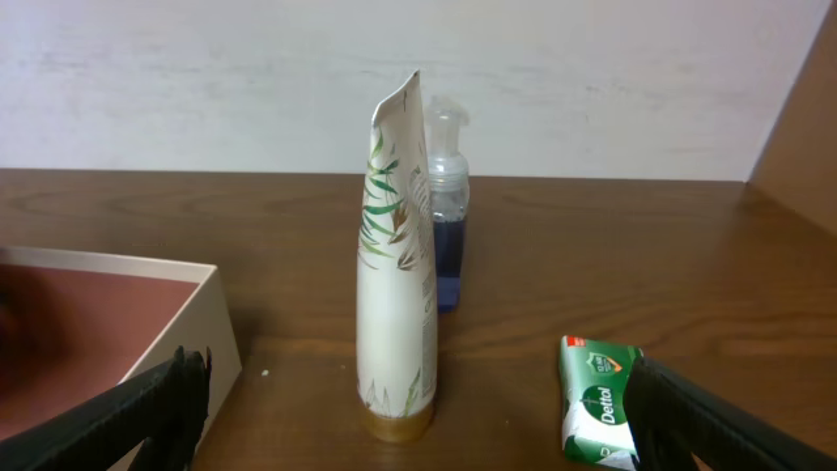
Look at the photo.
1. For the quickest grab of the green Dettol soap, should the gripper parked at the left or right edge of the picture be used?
Right
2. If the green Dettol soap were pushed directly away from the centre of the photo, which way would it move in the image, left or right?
Right
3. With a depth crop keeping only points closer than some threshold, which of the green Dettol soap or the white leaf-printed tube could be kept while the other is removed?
The white leaf-printed tube
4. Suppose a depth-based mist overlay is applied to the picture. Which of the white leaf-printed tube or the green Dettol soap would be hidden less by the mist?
The white leaf-printed tube
